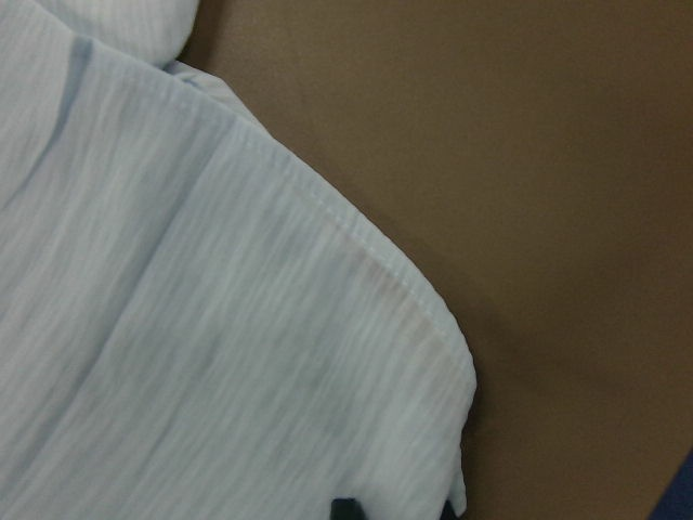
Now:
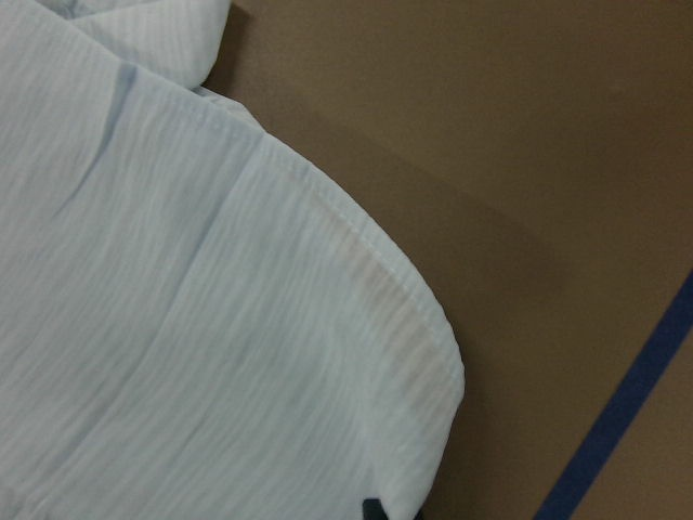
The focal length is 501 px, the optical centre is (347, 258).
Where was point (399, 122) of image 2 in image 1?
[449, 94]
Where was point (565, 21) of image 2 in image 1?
out of view
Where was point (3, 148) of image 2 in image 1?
out of view
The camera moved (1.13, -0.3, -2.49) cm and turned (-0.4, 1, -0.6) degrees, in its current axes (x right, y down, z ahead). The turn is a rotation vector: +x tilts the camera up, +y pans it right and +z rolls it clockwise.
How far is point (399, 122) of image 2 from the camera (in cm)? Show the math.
In image 1: (449, 94)
Lens distortion: small
Corrected for the turn = (449, 94) rotated by (0.4, -1, 0.6) degrees = (442, 92)
Parallax in x = 442 - 399 = 43 px
Pixels from centre = 442 - 347 = 95 px
Depth = (focal length × move right - pixels from centre × move ahead) / parallax = (501 × 1.13 - 95 × (-2.49)) / 43 = (566.13 - (-236.55)) / 43 = 802.68 / 43 = 18.7 cm
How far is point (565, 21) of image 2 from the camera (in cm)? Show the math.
In image 1: out of view, so can't triangulate
Depth by eye ≈ 18.1 cm
